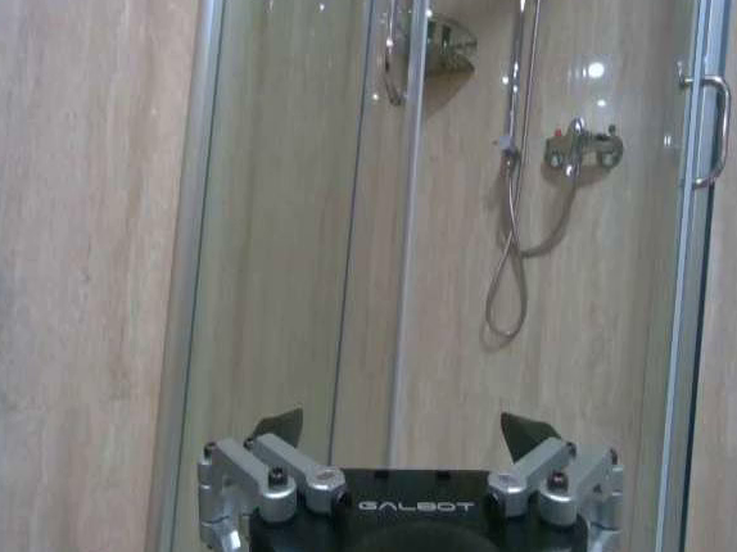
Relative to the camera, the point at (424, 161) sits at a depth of 151.2 centimeters.
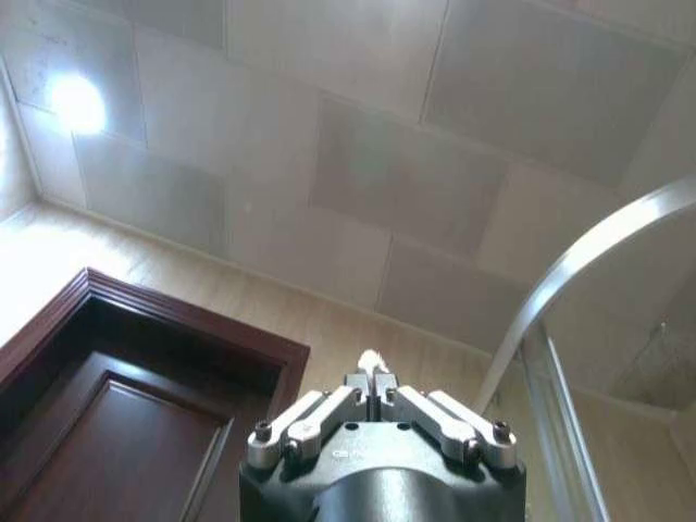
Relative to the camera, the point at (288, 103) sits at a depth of 111.7 centimeters.
